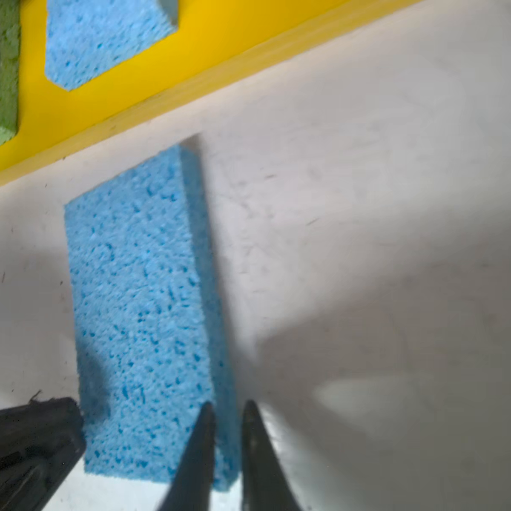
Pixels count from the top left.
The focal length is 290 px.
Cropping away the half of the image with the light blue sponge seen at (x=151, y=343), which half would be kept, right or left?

Right

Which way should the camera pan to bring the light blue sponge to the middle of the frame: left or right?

Left

